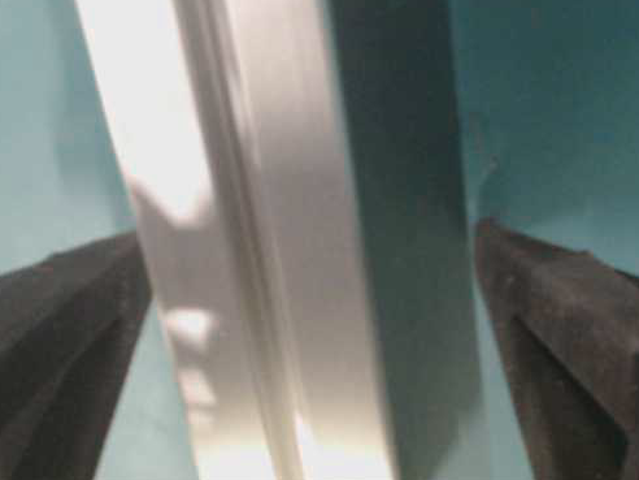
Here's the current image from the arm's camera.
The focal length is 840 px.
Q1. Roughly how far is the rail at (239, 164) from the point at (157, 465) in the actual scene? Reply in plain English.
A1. I'd say 10.2 centimeters.

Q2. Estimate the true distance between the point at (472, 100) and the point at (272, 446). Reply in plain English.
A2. Close to 7.4 centimeters.

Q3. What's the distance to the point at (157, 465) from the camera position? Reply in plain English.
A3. About 19.5 centimeters from the camera.

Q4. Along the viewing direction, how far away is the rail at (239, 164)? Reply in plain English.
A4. 11.8 centimeters from the camera.

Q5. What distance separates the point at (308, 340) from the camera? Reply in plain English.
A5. It's roughly 12.1 centimeters from the lens.

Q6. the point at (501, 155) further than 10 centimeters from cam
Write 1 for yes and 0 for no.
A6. 1

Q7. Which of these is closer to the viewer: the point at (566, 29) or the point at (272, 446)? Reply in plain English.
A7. The point at (272, 446) is closest.

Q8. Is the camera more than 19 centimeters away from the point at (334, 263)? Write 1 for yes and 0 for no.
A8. 0

